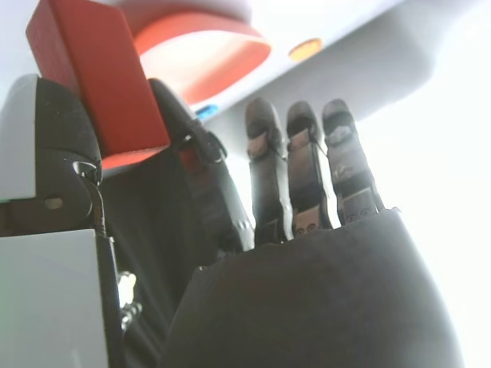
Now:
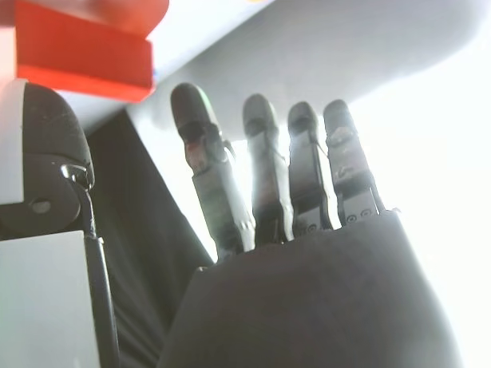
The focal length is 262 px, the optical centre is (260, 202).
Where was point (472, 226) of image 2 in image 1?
[460, 214]
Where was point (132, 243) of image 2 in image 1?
[164, 263]
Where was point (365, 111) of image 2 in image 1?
[367, 129]
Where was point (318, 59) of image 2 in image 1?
[333, 95]
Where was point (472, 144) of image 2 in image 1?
[447, 148]
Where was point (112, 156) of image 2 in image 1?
[151, 186]
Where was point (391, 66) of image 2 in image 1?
[383, 97]
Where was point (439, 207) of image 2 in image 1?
[432, 201]
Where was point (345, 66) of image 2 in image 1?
[351, 99]
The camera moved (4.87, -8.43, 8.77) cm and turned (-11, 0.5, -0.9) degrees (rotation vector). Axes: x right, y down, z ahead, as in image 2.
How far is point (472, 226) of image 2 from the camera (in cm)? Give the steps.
In image 1: (460, 214)
Lens distortion: small
Without the rotation = (460, 214) rotated by (11, -0.5, 0.9) degrees = (458, 167)
Parallax in y = 167 - 226 = -59 px
Pixels from centre = 167 - 202 = -35 px
Depth = (focal length * move down - pixels from centre * move ahead) / parallax = (262 * (-8.43) - (-35) * 8.77) / (-59) = (-2208.66 - (-306.95)) / (-59) = -1901.71 / (-59) = 32.2 cm
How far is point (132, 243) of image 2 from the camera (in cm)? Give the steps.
In image 1: (164, 263)
Lens distortion: small
Without the rotation = (164, 263) rotated by (11, -0.5, 0.9) degrees = (163, 210)
Parallax in y = 210 - 243 = -33 px
Pixels from centre = 210 - 202 = 8 px
Depth = (focal length * move down - pixels from centre * move ahead) / parallax = (262 * (-8.43) - 8 * 8.77) / (-33) = (-2208.66 - 70.16) / (-33) = -2278.82 / (-33) = 69.1 cm
